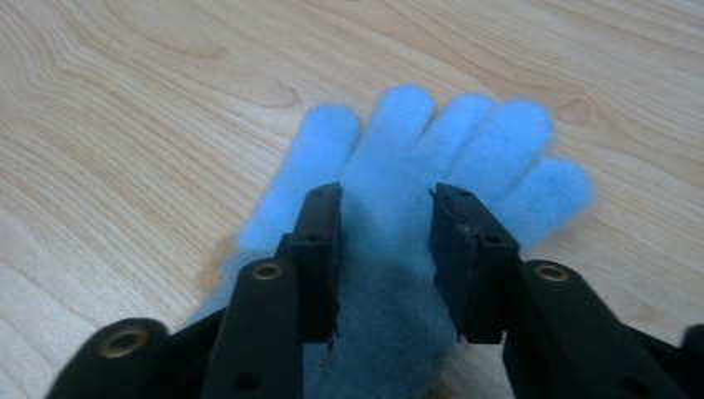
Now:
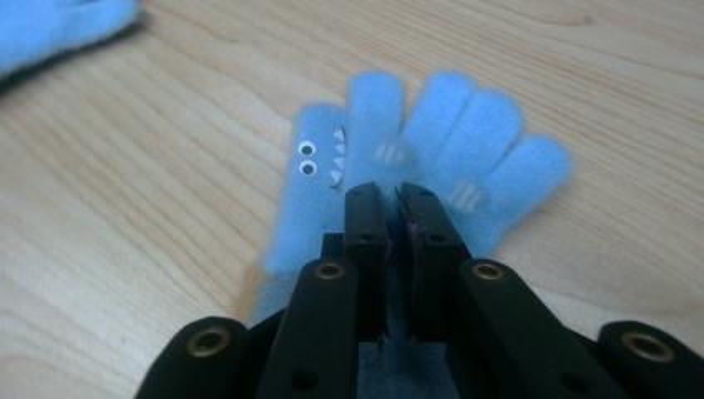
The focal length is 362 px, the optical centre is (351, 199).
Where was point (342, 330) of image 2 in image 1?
on the gripper
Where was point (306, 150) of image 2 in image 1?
moved
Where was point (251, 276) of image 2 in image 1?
moved
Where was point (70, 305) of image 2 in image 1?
out of view
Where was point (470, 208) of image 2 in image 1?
moved
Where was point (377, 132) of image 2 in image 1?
moved
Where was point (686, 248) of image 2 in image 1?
out of view
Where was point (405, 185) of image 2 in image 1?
moved
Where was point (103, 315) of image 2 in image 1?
out of view
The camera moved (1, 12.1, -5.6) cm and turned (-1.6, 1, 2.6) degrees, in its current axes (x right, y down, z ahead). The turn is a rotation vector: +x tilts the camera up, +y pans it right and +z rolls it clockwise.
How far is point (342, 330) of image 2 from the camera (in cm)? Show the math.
In image 1: it moves with the camera, so can't triangulate
Depth by eye ≈ 5.7 cm
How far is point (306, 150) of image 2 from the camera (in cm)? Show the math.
In image 1: it moved, so can't triangulate
Depth by eye ≈ 11.7 cm
